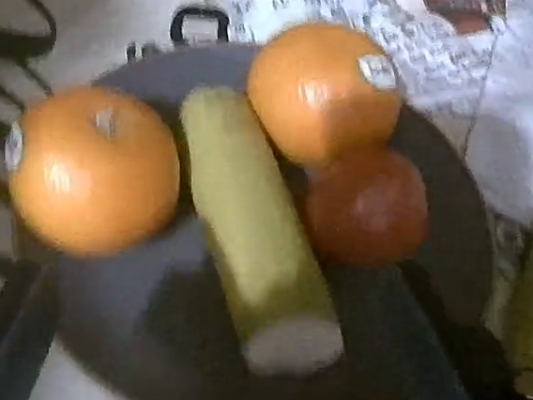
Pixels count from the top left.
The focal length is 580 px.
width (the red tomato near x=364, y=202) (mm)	47
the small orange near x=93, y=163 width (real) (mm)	60
